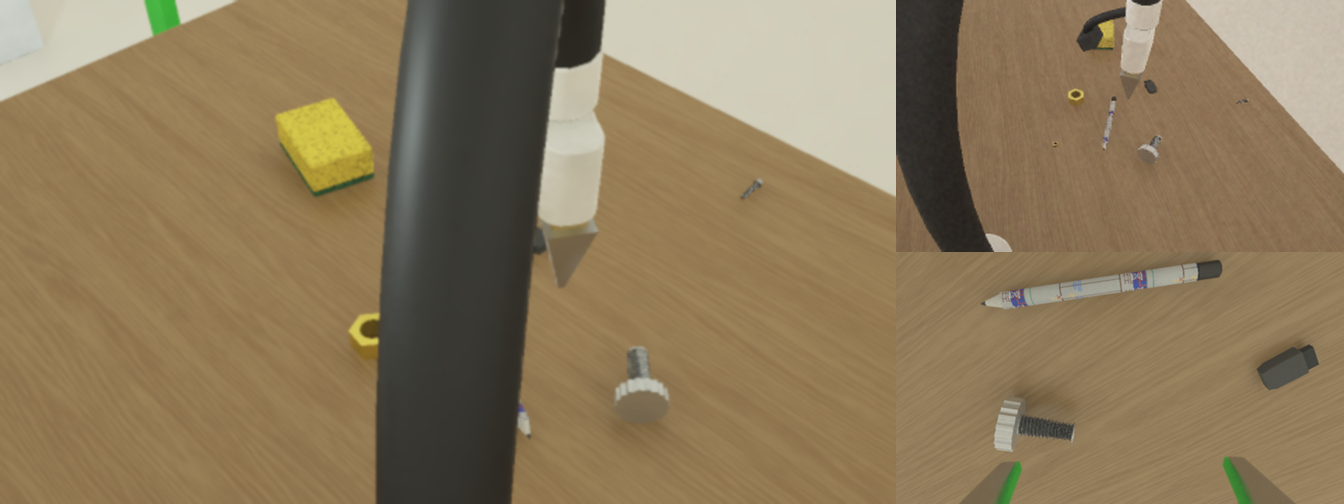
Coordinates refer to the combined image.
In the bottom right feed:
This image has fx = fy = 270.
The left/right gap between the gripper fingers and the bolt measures 6.6 centimetres to the left.
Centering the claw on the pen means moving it 0.7 centimetres to the left and 3.8 centimetres up.
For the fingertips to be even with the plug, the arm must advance 10.4 centimetres.
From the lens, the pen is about 16.1 centimetres away.
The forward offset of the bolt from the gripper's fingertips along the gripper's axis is 8.3 centimetres.
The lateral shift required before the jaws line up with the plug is 11.9 centimetres to the right.
